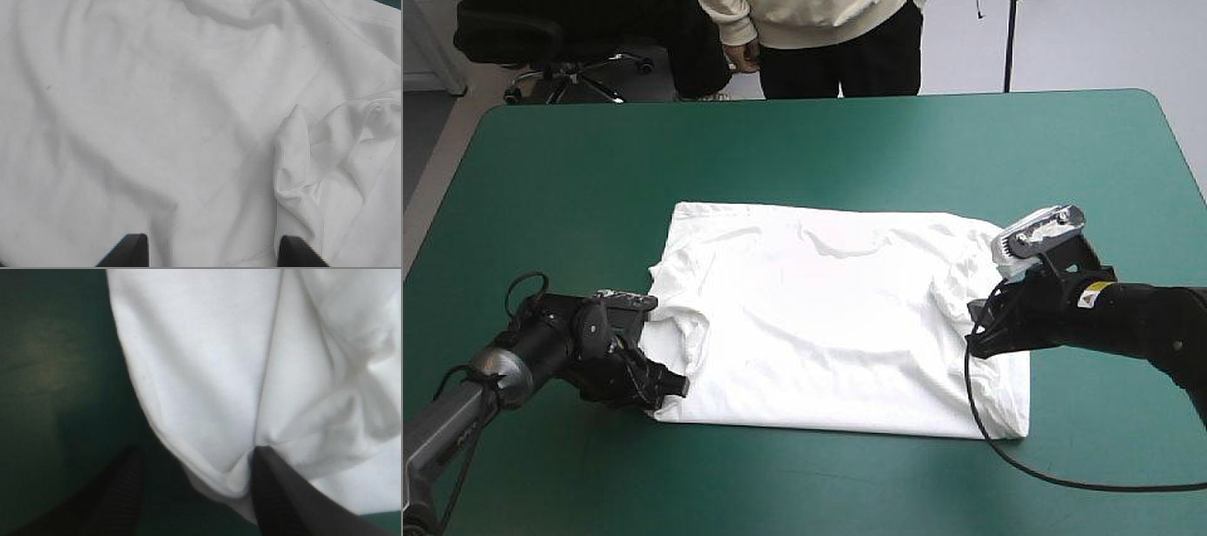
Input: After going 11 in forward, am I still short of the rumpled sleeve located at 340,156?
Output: No.
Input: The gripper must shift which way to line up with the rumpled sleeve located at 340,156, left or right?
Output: Right.
